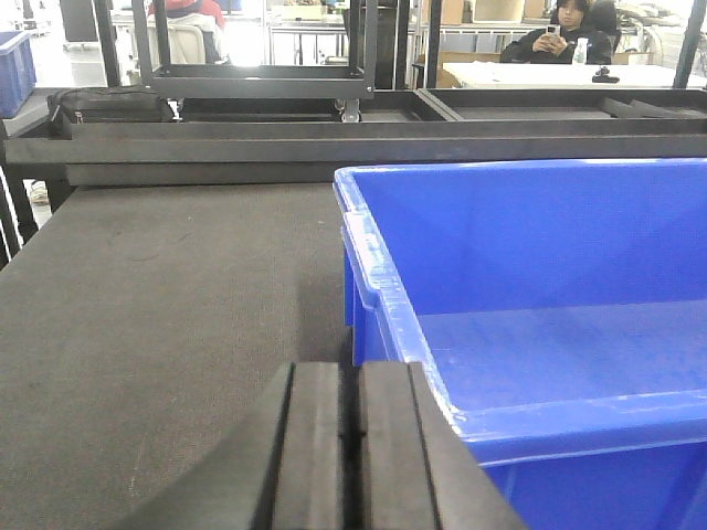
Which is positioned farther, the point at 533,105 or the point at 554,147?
the point at 533,105

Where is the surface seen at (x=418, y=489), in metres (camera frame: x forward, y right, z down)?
(0.075, 0.011, 0.034)

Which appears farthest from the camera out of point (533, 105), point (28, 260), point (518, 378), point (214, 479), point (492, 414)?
point (533, 105)

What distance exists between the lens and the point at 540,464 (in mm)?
241

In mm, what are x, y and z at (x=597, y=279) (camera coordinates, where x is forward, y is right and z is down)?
(596, 277, 40)

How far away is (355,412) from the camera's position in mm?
94

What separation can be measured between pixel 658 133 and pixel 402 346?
1.043 meters

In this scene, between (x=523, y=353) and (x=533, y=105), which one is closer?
(x=523, y=353)

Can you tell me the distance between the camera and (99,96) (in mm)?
1312

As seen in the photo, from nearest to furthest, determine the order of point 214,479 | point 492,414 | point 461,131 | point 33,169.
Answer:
point 214,479 < point 492,414 < point 33,169 < point 461,131

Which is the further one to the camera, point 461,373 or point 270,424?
point 461,373

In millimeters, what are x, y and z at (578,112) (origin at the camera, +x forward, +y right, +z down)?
(1559, 673, -373)

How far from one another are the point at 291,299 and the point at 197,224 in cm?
26.0

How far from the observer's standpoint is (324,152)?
950mm

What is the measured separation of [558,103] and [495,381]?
1.364m

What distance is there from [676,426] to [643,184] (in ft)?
1.267

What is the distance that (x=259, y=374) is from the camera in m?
0.509

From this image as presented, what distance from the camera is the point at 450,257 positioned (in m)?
0.567

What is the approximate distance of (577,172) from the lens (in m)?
0.545

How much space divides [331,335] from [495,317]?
0.179 m

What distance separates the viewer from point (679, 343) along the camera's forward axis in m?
0.553

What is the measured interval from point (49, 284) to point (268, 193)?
1.236ft

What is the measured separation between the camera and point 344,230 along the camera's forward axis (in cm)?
43.0
